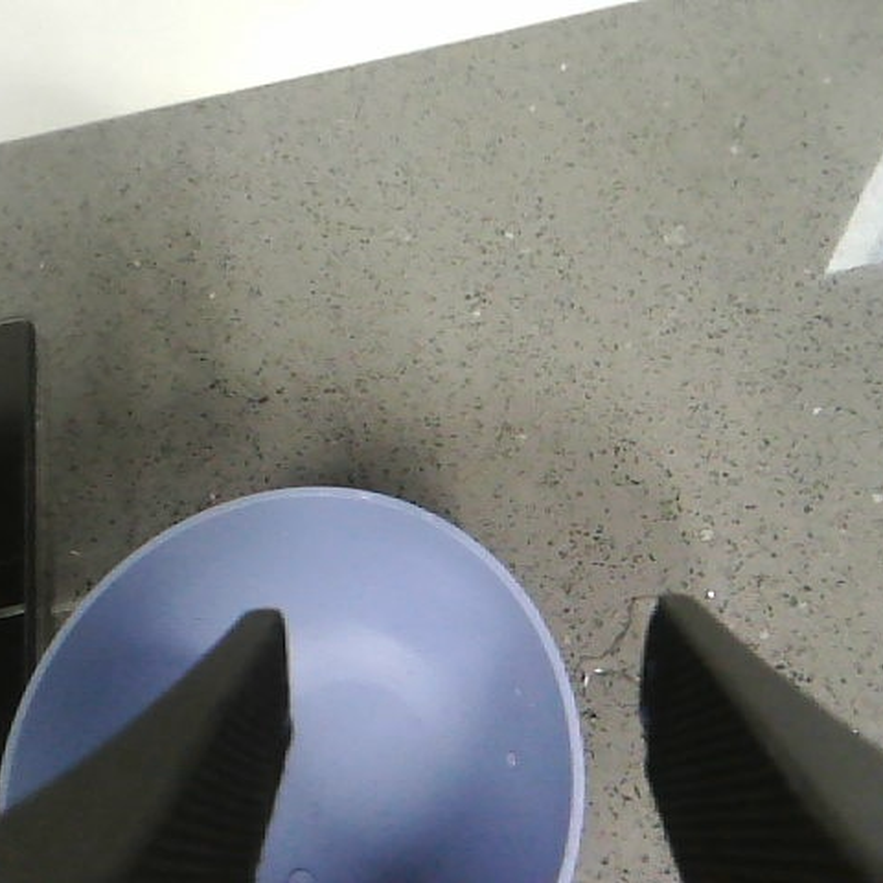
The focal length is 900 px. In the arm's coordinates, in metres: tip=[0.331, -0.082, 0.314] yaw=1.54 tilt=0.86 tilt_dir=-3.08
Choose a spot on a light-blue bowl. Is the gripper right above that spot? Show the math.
Light-blue bowl: at (412, 607)
Where the gripper would land: (535, 793)
Error right in the picture ≈ -0.039 m
Error up in the picture ≈ 0.063 m
Picture right, in the arm's axes = (cos(yaw), sin(yaw)) = (cos(1.54), sin(1.54)) = (0.031, 1.000)
Picture up, in the arm's axes = (-sin(yaw), cos(yaw)) = (-1.000, 0.031)
Move = error right × picture right + error up × picture up = -0.039 × (0.031, 1.000) + 0.063 × (-1.000, 0.031) = (-0.064, -0.037) m
Goal = tip + move = (0.331, -0.082) + (-0.064, -0.037) = (0.267, -0.119) m
Distance to move = √((-0.064)² + (-0.037)²) = 0.074 m
Lined up (within 0.02 m)? 0.074 ≥ 0.02, so no
